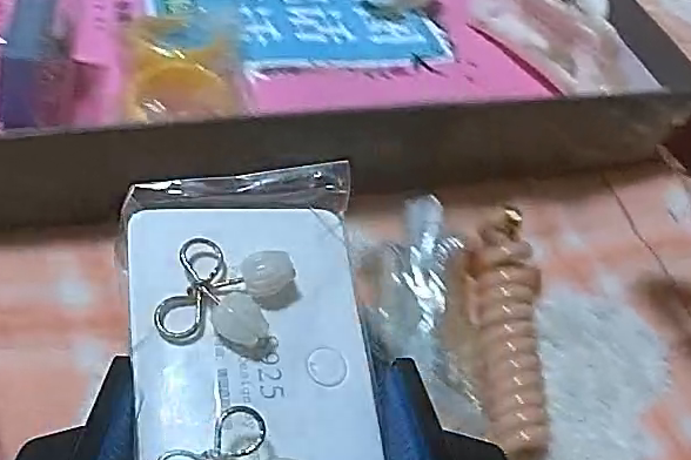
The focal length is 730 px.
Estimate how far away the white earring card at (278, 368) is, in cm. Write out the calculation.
Real span: about 4.0 cm
Endpoints: (135, 385), (371, 358)
Apparent span = sqrt((371 - 135)^2 + (385 - 358)^2) = 238 px
Depth = focal length * real span / apparent span = 730 * 4.0 / 238 = 12.3 cm
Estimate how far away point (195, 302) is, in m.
0.120
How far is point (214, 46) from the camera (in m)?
0.268
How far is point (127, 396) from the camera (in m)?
0.107
